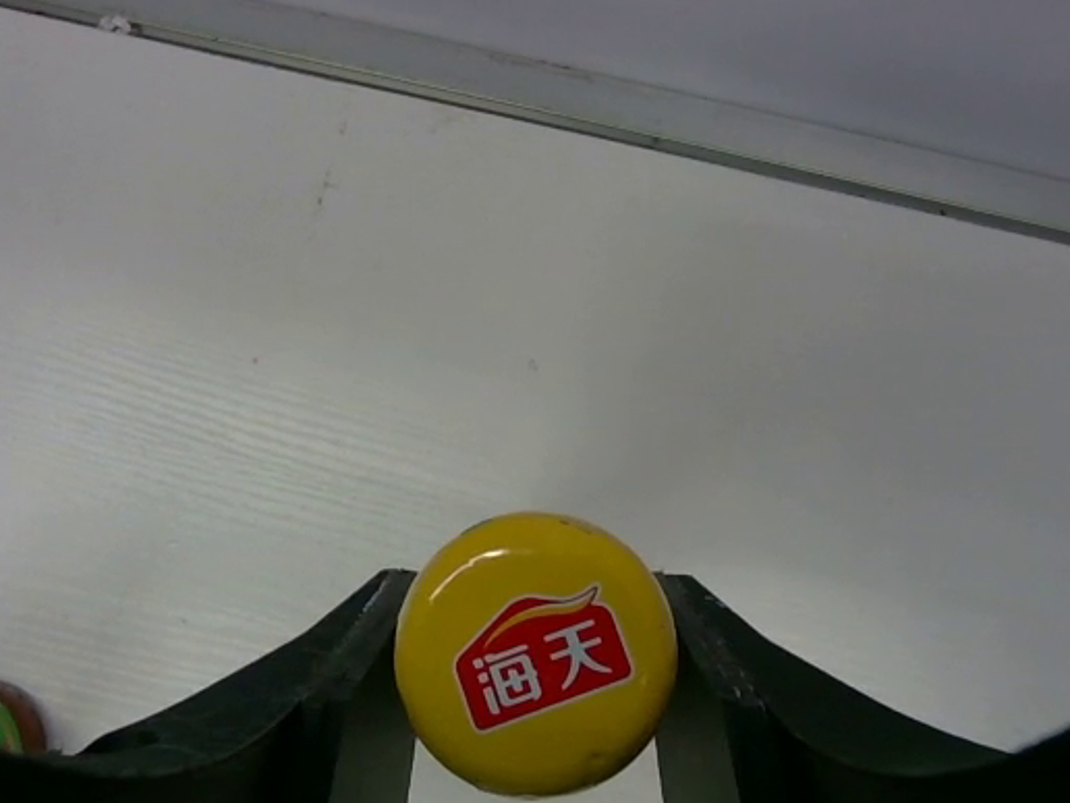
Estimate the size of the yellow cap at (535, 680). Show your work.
Real size ≈ 3.4 cm
Endpoints: (535, 513), (535, 795)
Size in pixels = 795 - 513 = 282 px
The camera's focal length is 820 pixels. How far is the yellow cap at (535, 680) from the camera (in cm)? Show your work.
Depth = focal length · real size / size in pixels = 820 · 3.4 / 282 = 9.9 cm
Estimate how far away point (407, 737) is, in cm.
12.6
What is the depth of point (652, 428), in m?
0.288
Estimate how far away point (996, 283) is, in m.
0.297
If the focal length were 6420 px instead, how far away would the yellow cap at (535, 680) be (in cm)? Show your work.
Depth = focal length · real size / size in pixels = 6420 · 3.4 / 282 = 77.4 cm
